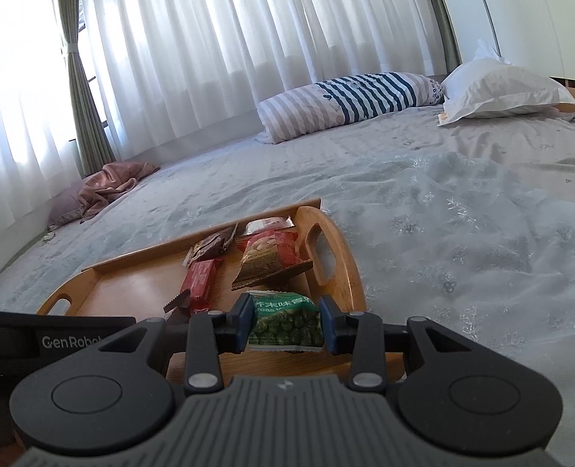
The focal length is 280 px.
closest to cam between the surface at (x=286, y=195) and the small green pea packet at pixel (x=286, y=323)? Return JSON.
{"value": "small green pea packet at pixel (x=286, y=323)"}
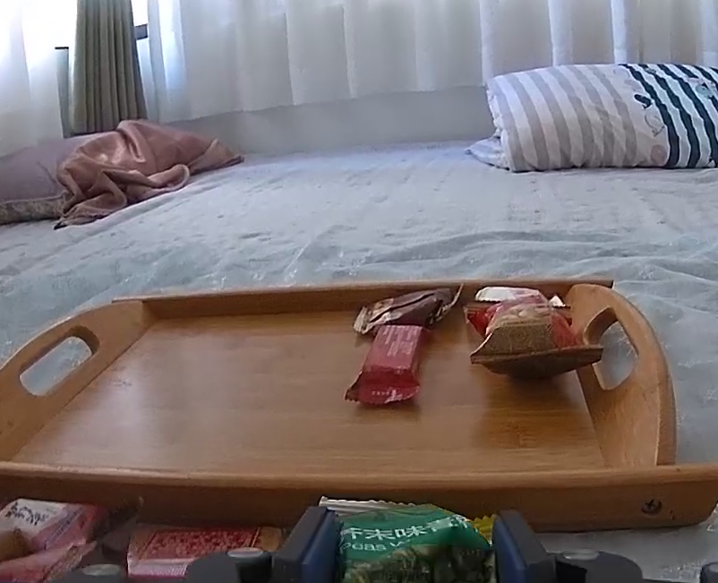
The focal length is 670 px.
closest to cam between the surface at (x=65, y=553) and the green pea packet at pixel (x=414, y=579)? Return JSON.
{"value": "green pea packet at pixel (x=414, y=579)"}
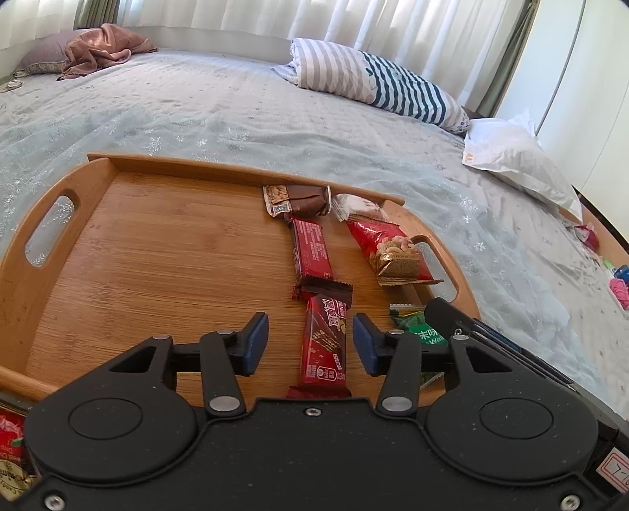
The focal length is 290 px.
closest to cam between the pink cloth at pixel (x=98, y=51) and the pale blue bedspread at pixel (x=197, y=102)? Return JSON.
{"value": "pale blue bedspread"}
